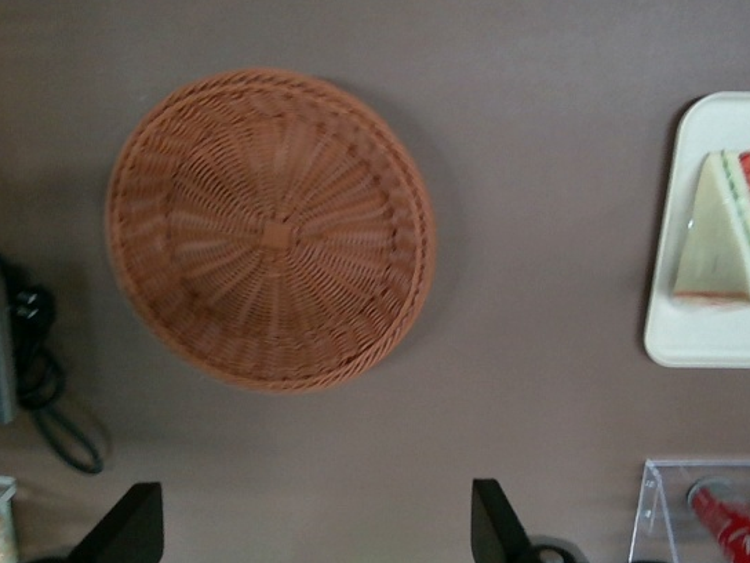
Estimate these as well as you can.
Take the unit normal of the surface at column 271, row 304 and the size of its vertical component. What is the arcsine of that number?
85 degrees.
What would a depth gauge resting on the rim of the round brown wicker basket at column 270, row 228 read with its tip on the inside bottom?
1.8 inches.
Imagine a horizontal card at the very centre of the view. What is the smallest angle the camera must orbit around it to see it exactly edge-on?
71 degrees.
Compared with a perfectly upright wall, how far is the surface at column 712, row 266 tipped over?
6 degrees.
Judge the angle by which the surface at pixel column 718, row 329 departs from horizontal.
0 degrees.
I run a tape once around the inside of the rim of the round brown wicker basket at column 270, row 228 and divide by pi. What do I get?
10.8 inches.
